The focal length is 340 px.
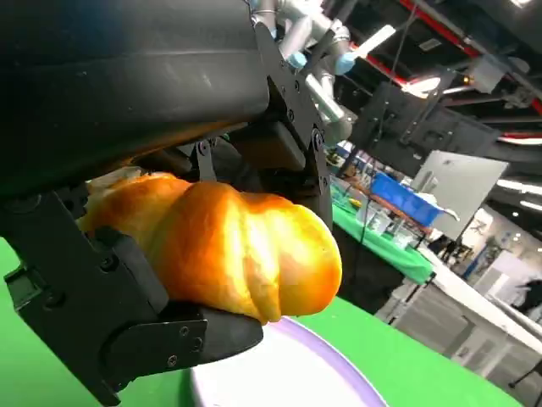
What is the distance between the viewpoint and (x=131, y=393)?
0.201m

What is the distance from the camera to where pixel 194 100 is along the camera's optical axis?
0.227 ft

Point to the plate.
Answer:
[305,365]

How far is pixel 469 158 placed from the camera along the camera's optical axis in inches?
56.84

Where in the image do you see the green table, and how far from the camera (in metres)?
(423,373), 0.479 metres

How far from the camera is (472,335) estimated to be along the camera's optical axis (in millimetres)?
1169

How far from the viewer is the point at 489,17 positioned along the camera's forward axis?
10.569 feet

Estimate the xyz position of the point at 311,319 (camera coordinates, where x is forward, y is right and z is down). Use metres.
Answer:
(0.437, 0.047, 0.151)

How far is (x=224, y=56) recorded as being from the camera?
7.6cm

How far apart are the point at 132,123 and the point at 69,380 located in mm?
191

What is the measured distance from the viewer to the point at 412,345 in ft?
1.845

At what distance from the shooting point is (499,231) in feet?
18.227

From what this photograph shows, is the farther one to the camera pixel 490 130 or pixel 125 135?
pixel 490 130

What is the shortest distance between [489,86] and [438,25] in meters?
0.870

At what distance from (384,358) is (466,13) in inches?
158.34

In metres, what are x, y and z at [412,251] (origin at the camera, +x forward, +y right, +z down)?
(1.067, 0.437, 0.150)

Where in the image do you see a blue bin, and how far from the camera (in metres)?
(411, 199), 1.084 metres

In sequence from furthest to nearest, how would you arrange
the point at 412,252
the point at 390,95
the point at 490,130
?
the point at 390,95 > the point at 490,130 > the point at 412,252

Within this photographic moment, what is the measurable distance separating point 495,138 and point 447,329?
7.550 ft

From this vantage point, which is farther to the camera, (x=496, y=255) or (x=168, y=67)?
(x=496, y=255)
